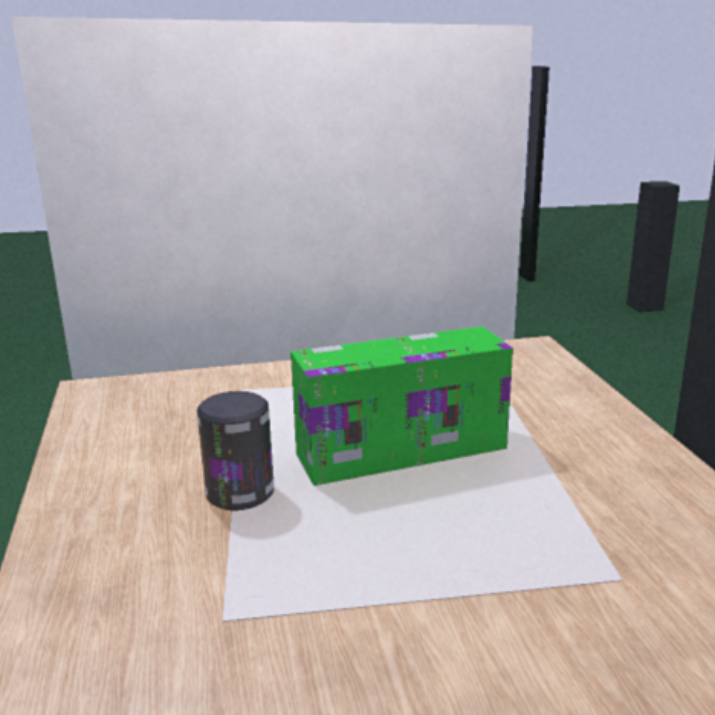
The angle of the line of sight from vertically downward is 68 deg.
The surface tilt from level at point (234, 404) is 0 deg.
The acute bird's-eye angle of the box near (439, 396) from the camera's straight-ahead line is 72 deg.
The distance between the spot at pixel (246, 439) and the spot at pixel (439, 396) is 22.6cm.
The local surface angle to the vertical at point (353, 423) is 0 deg.
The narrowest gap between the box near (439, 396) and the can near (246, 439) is 4.1cm.
